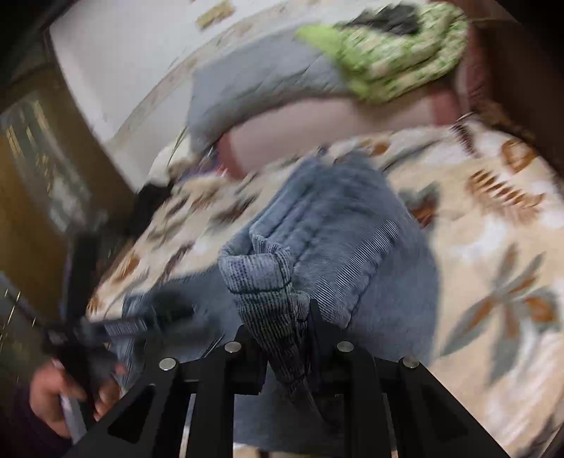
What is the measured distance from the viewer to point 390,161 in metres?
0.382

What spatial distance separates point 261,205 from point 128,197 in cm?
121.8

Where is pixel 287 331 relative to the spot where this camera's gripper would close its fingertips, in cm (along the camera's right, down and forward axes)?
(-0.1, 0.1, -3.8)

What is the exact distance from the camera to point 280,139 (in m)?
0.602

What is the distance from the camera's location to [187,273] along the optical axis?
402mm

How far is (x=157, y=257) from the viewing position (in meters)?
0.513

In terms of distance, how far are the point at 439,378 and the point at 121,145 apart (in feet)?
5.563

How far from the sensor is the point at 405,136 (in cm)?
43.6

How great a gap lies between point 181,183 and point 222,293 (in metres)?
0.688

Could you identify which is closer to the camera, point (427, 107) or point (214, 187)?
point (427, 107)

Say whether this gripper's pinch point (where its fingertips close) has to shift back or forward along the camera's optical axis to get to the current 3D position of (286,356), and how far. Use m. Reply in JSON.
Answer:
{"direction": "back", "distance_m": 0.033}

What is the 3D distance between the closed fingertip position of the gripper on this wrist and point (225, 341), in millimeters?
142

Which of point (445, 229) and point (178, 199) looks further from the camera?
point (178, 199)

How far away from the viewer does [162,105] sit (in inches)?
31.77

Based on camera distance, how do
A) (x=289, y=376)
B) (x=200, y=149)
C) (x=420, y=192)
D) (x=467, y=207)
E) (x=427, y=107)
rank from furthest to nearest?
(x=200, y=149), (x=427, y=107), (x=420, y=192), (x=467, y=207), (x=289, y=376)

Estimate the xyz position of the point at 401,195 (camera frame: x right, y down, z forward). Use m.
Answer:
(0.181, -0.083, 0.298)

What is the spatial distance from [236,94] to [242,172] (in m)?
0.270

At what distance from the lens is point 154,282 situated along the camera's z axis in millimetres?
433

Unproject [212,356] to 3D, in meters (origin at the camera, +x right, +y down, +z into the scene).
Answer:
(-0.028, 0.042, 0.072)

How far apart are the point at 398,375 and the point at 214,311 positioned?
25.5cm

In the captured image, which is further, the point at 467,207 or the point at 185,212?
the point at 185,212

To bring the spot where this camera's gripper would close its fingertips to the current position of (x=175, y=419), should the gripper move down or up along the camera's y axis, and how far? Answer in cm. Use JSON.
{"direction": "down", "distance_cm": 2.1}

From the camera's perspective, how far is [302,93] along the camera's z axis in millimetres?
495

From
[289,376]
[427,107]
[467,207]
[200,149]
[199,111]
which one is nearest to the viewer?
[289,376]

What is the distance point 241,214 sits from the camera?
0.480 meters

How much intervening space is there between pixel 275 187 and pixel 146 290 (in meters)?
0.394

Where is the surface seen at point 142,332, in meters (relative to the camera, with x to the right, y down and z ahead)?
(-0.117, 0.068, 0.139)
